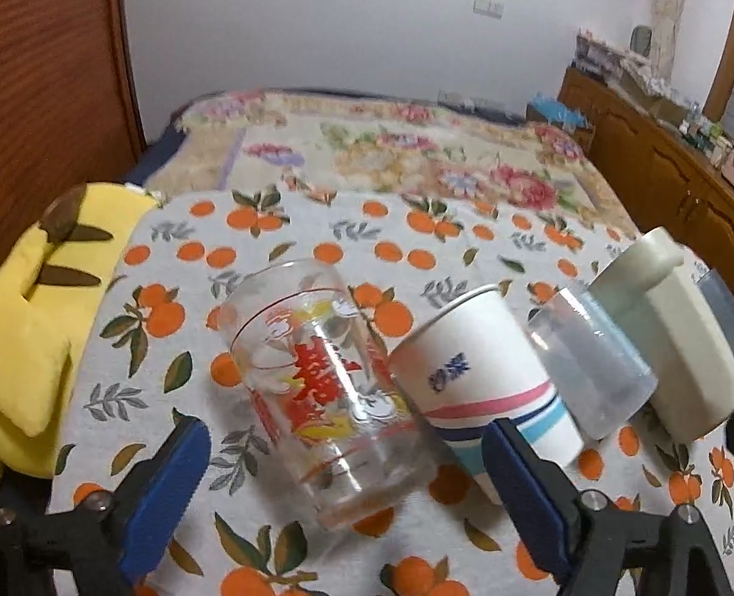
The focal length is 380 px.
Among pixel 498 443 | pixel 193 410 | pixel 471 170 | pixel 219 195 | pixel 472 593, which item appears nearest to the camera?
pixel 498 443

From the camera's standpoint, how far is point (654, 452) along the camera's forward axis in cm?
18.8

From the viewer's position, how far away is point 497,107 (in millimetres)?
1965

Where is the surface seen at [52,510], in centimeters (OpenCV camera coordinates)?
(-15.5, 10.3, 11.4)

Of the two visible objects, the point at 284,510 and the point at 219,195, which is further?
the point at 219,195

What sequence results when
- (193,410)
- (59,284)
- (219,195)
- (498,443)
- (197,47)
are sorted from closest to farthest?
(498,443) → (193,410) → (219,195) → (59,284) → (197,47)

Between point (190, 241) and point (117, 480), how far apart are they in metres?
0.170

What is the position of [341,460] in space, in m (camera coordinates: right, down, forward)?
(-0.009, 0.057, 0.123)

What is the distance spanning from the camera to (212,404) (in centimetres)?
17.5

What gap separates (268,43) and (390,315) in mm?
1920

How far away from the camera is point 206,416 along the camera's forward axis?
170mm

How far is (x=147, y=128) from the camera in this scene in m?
1.752

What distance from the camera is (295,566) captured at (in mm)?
130

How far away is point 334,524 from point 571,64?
2.513 m

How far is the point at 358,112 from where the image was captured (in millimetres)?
1086

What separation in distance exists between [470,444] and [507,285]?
15.3 centimetres

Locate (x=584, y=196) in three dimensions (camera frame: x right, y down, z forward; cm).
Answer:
(65.6, -31.2, 96.9)

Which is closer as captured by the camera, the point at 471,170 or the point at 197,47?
the point at 471,170

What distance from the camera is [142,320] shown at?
19.8cm

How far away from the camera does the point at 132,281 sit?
215mm

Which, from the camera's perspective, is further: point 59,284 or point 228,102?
point 228,102

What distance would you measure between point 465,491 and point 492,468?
7.6 cm

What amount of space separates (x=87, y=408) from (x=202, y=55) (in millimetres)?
2018
